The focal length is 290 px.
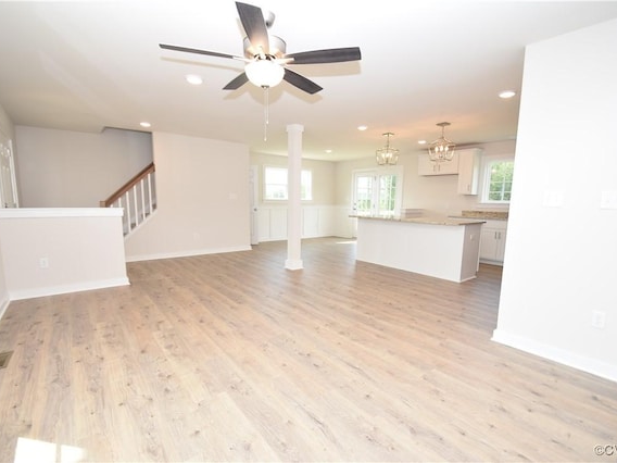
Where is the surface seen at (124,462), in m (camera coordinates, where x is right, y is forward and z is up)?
(-0.85, 1.37, -1.07)

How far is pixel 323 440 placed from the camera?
149cm

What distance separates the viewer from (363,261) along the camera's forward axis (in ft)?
18.8

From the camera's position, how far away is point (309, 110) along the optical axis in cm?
393

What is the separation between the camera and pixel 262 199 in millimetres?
8183

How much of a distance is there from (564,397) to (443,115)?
138 inches

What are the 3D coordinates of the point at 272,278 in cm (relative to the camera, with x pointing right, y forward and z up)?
(-55, 447, -72)

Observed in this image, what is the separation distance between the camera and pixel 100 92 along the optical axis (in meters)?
3.46

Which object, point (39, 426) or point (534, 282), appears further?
point (534, 282)

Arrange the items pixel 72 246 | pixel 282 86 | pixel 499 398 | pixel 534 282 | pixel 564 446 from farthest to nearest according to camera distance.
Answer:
pixel 72 246 → pixel 282 86 → pixel 534 282 → pixel 499 398 → pixel 564 446

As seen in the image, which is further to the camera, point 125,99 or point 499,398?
point 125,99

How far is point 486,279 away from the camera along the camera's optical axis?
4.55 metres

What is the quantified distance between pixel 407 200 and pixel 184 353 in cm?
650

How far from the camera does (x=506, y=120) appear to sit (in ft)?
13.9

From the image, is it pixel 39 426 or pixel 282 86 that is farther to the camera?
pixel 282 86

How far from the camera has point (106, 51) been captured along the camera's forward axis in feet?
8.10

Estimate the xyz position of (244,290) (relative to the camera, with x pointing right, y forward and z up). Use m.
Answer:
(-0.84, 3.90, -0.79)

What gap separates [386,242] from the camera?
17.6ft

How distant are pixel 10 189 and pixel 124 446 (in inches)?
180

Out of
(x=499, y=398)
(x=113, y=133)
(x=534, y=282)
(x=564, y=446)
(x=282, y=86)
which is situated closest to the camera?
(x=564, y=446)

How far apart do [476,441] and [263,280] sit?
129 inches

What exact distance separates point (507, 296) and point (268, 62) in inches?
103

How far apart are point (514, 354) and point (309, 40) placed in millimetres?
2979
